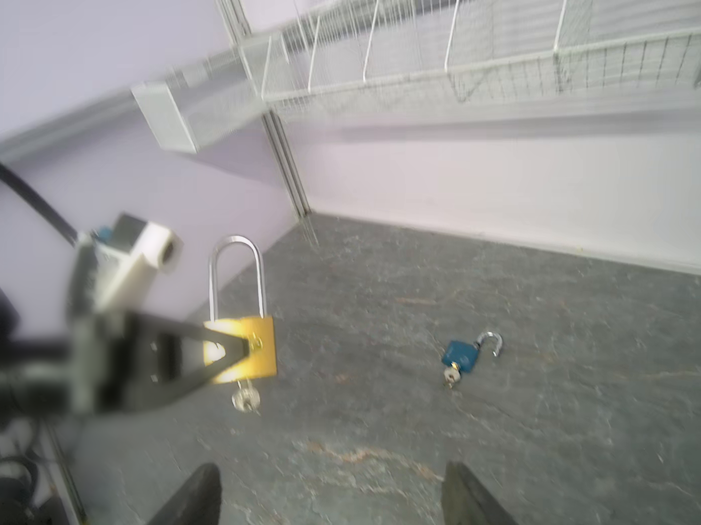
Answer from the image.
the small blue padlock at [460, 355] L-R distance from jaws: Right by 7 in.
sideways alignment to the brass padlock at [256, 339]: Left by 2 in.
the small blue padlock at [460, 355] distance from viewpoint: 18 in.
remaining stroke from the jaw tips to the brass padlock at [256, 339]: 6 in.
